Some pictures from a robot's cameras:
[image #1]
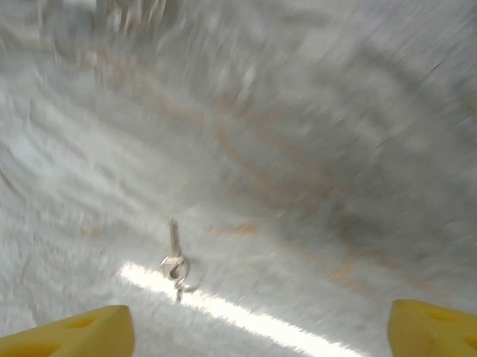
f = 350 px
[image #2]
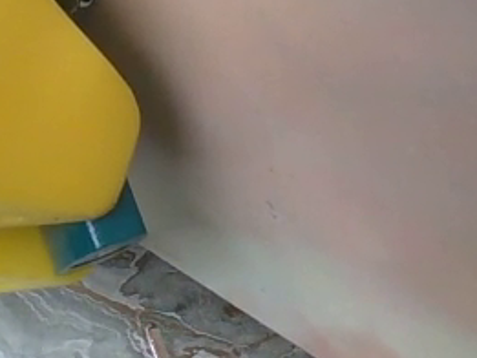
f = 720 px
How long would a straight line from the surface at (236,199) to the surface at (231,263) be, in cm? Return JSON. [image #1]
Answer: {"answer_cm": 3.1}
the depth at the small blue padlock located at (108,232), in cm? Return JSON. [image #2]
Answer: {"answer_cm": 8.8}
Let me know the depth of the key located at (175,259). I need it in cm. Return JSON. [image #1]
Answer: {"answer_cm": 17.2}
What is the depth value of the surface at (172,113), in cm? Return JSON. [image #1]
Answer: {"answer_cm": 17.2}
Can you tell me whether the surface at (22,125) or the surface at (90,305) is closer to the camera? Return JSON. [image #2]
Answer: {"answer": "surface at (22,125)"}
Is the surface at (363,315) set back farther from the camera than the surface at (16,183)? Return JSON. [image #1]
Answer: {"answer": false}
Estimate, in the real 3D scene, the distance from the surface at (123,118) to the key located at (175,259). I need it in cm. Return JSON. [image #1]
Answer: {"answer_cm": 7.6}
